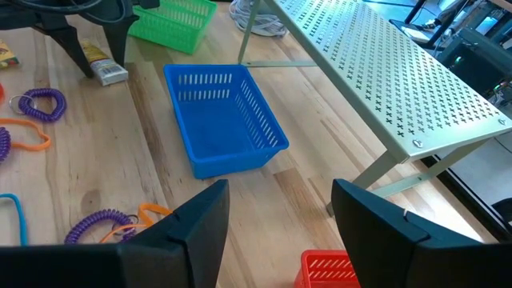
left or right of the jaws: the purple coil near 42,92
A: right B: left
B
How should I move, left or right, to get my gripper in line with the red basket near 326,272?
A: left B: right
B
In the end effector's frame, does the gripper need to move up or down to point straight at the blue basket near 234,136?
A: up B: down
B
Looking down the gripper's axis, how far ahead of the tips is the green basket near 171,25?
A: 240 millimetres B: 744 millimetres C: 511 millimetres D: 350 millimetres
D
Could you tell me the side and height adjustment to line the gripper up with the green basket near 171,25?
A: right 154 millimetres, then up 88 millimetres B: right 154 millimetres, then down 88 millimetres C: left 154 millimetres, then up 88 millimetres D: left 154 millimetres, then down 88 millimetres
C
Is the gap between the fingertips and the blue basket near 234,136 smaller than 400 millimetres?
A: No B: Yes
B
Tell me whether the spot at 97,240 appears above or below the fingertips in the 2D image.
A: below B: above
A
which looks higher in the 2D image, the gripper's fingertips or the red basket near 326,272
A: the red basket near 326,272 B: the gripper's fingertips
B
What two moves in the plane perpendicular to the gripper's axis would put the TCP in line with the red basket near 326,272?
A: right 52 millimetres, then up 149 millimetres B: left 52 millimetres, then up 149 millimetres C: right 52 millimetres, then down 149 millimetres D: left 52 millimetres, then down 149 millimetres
C
